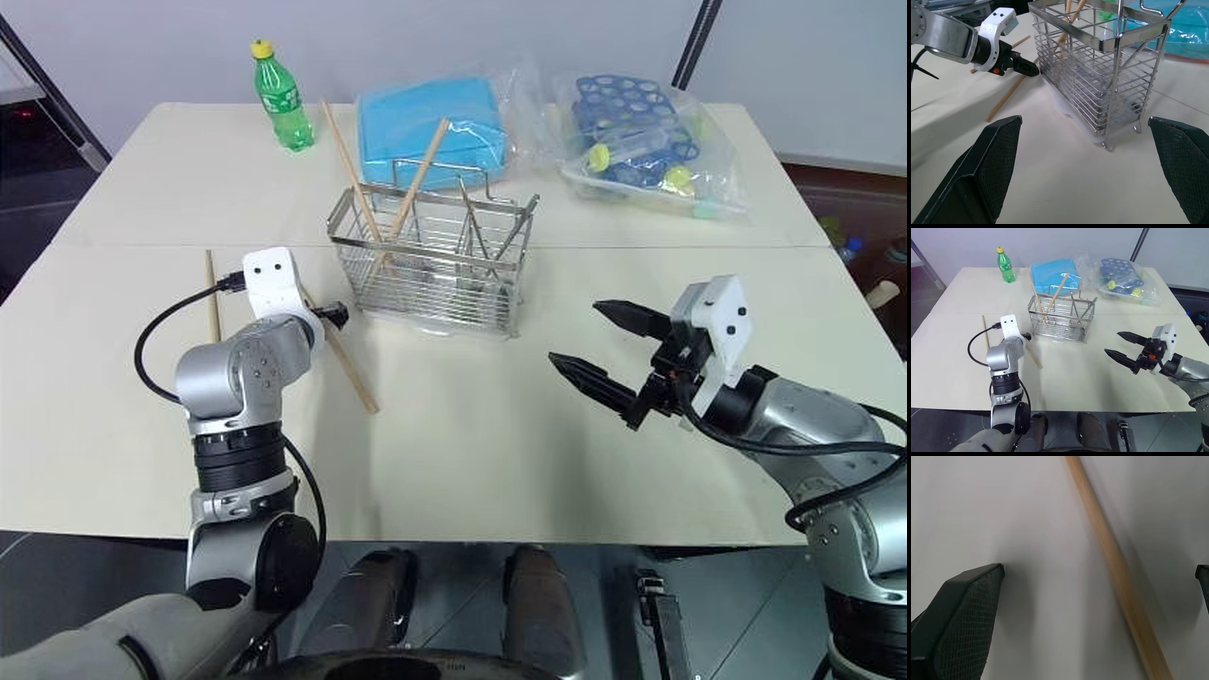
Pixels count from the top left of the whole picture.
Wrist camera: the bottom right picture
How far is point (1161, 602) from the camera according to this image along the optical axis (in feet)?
0.32

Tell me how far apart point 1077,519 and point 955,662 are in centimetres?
6.5

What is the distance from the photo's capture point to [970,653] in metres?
0.07

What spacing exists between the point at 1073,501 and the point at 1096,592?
36 mm

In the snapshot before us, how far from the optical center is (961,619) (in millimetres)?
69

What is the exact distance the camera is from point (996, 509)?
109 mm

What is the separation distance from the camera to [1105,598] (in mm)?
99

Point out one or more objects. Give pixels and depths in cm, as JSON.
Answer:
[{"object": "loose chopstick", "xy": [1115, 574], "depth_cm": 10.0}]

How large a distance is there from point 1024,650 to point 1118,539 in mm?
51

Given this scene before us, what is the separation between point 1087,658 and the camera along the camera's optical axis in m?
0.10

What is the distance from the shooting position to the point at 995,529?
107 mm

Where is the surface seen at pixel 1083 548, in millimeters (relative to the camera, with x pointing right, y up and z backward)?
(9, 7, -104)

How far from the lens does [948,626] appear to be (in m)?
0.06

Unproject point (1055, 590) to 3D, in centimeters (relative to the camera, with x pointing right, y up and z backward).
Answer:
(-0.1, -0.8, -10.1)
